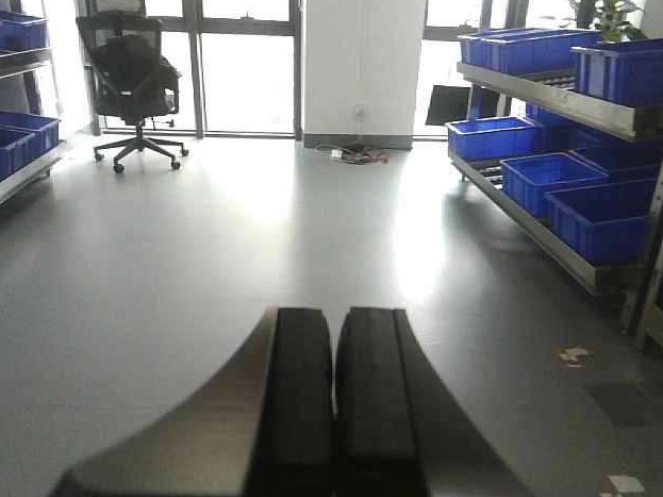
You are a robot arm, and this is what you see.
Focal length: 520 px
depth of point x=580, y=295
about 211 centimetres
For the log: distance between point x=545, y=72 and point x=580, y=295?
about 113 centimetres
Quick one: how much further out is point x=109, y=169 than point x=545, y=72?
about 96 centimetres
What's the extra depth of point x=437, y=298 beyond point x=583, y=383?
about 45 centimetres
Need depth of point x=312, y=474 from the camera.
about 8 centimetres
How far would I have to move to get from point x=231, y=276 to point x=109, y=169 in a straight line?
about 185 centimetres
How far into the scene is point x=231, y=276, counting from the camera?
about 217 centimetres
